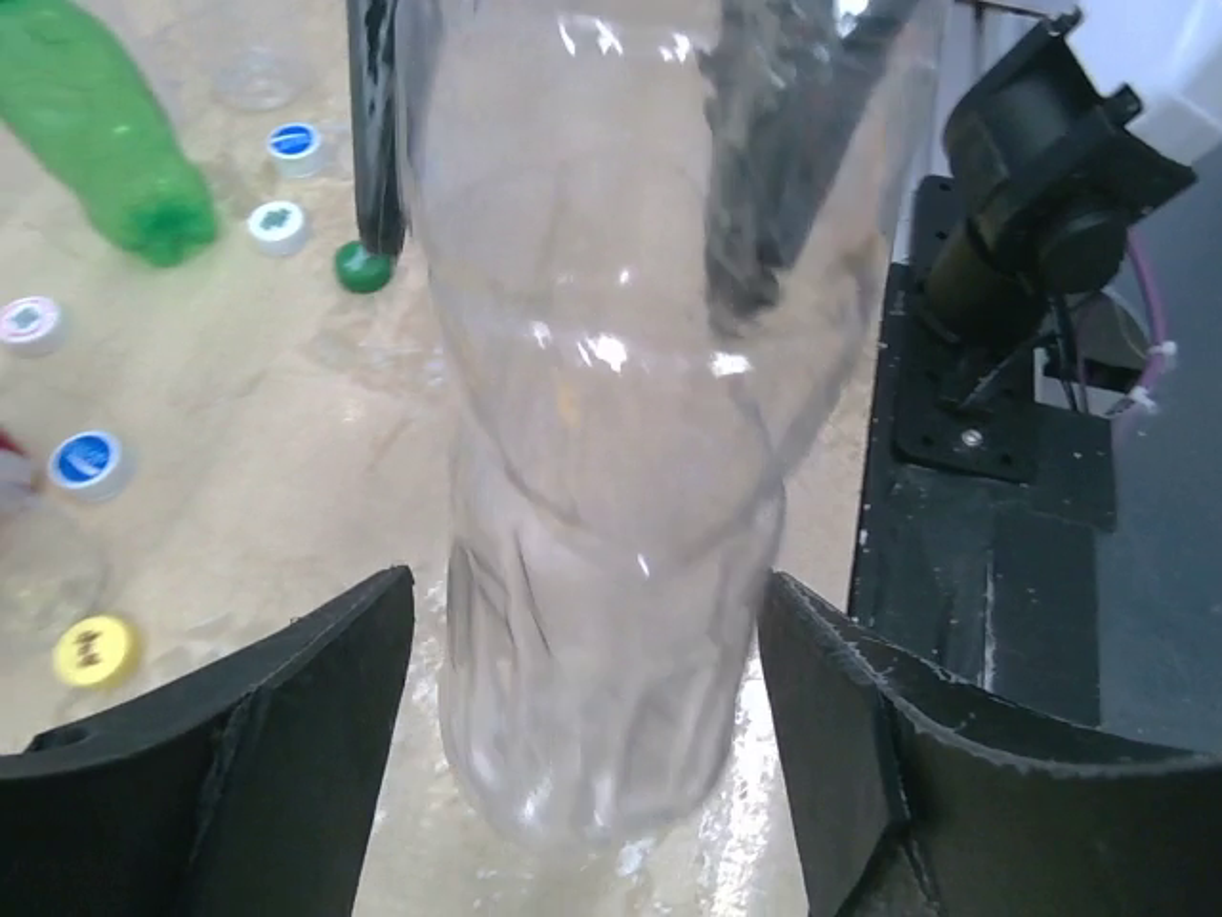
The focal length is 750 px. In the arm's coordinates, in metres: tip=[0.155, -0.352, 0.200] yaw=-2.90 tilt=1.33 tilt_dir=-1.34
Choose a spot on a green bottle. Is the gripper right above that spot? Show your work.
Green bottle: pixel (79, 104)
Spot straight below the gripper: (586, 732)
Offset right in the image ≈ -0.224 m
Offset up in the image ≈ 0.243 m
Image right, in the arm's axes = (cos(yaw), sin(yaw)) = (cos(-2.90), sin(-2.90)) = (-0.971, -0.239)
Image up, in the arm's axes = (-sin(yaw), cos(yaw)) = (0.239, -0.971)
Move = offset right * image right + offset up * image up = -0.224 * (-0.971, -0.239) + 0.243 * (0.239, -0.971) = (0.276, -0.182) m
Target = tip + move = (0.155, -0.352) + (0.276, -0.182) = (0.431, -0.534) m
Length of the move = sqrt(0.276^2 + (-0.182)^2) = 0.331 m
Lined up (within 0.02 m)? 0.331 >= 0.02, so no
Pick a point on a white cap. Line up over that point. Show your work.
White cap: pixel (277, 224)
Spot straight below the gripper: (586, 732)
Offset right in the image ≈ -0.178 m
Offset up in the image ≈ 0.267 m
Image right, in the arm's axes = (cos(yaw), sin(yaw)) = (cos(-2.90), sin(-2.90)) = (-0.971, -0.239)
Image up, in the arm's axes = (-sin(yaw), cos(yaw)) = (0.239, -0.971)
Move = offset right * image right + offset up * image up = -0.178 * (-0.971, -0.239) + 0.267 * (0.239, -0.971) = (0.237, -0.217) m
Target = tip + move = (0.155, -0.352) + (0.237, -0.217) = (0.392, -0.569) m
Length of the move = sqrt(0.237^2 + (-0.217)^2) = 0.321 m
Lined up before the move (within 0.02 m)? 0.321 >= 0.02, so no
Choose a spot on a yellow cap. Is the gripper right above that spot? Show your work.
Yellow cap: pixel (100, 648)
Spot straight below the gripper: (586, 732)
Offset right in the image ≈ -0.204 m
Offset up in the image ≈ 0.031 m
Image right, in the arm's axes = (cos(yaw), sin(yaw)) = (cos(-2.90), sin(-2.90)) = (-0.971, -0.239)
Image up, in the arm's axes = (-sin(yaw), cos(yaw)) = (0.239, -0.971)
Move = offset right * image right + offset up * image up = -0.204 * (-0.971, -0.239) + 0.031 * (0.239, -0.971) = (0.205, 0.019) m
Target = tip + move = (0.155, -0.352) + (0.205, 0.019) = (0.360, -0.333) m
Length of the move = sqrt(0.205^2 + 0.019^2) = 0.206 m
Lined up (within 0.02 m)? 0.206 >= 0.02, so no
